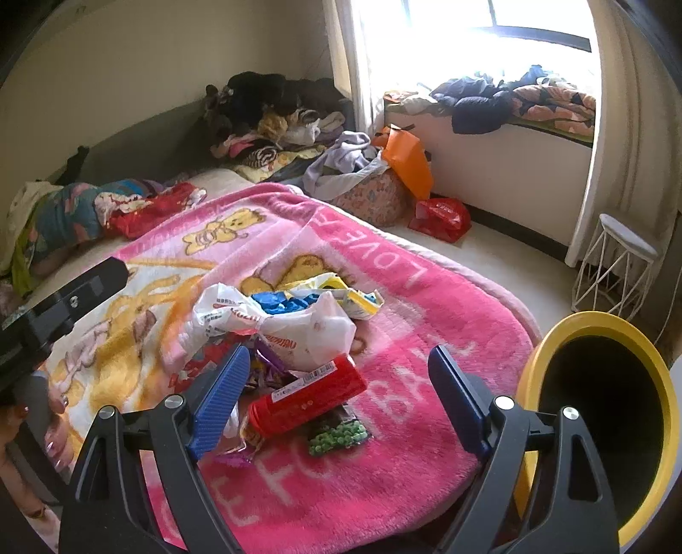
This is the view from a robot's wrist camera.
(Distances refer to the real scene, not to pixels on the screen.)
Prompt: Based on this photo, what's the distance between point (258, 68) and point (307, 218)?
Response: Around 225.6 centimeters.

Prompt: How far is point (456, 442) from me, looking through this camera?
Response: Estimated at 17.5 centimeters.

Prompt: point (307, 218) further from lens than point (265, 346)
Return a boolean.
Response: true

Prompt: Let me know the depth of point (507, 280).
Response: I'd say 102.2 centimeters.

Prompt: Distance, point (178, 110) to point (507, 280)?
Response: Around 247.8 centimeters, point to point.

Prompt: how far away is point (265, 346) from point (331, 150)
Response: They're about 142.4 centimeters apart.

